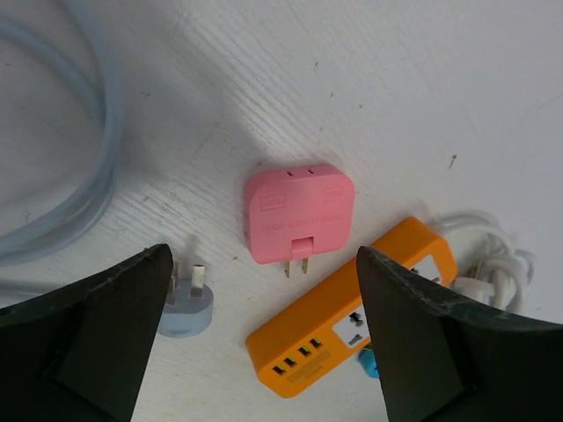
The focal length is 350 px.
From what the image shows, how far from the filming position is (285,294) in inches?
9.72

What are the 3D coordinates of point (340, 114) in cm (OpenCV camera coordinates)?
(3.8, -5.7, 19.8)

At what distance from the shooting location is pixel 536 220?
30.4cm

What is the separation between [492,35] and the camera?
0.206m

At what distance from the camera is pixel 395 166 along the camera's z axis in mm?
227

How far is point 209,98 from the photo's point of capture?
171 mm

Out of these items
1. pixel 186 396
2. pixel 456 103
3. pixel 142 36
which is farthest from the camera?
pixel 186 396

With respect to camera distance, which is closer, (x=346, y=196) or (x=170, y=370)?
(x=346, y=196)

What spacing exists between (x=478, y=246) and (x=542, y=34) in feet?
0.529

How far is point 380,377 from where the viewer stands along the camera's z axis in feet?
0.379

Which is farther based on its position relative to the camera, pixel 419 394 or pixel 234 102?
pixel 234 102

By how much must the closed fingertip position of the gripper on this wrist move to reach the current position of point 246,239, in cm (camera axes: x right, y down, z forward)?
(-1.2, -0.1, 6.0)

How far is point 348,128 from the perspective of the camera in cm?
20.3

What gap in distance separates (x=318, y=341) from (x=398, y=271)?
146 millimetres

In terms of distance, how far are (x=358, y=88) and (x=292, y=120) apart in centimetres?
4.2

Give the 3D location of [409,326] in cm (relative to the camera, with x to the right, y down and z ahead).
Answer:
(3.5, 2.9, 8.9)

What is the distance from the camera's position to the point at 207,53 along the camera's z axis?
16.2cm

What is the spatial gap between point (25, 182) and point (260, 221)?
117 millimetres

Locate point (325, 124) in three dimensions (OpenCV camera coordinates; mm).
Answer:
(29, -51, 197)

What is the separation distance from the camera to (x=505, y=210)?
0.930ft

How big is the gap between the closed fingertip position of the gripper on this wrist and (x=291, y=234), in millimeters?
58

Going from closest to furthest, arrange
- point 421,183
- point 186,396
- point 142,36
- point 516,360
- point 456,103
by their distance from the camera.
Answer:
1. point 516,360
2. point 142,36
3. point 456,103
4. point 421,183
5. point 186,396

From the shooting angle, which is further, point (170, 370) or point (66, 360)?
point (170, 370)

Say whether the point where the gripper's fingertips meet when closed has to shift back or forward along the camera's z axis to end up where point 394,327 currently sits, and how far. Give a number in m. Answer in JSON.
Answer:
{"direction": "back", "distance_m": 0.048}

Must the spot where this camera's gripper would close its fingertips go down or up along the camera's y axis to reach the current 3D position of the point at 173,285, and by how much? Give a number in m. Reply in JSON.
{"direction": "down", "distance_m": 0.024}

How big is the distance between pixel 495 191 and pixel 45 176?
302mm

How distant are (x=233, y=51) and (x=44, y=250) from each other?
0.140m
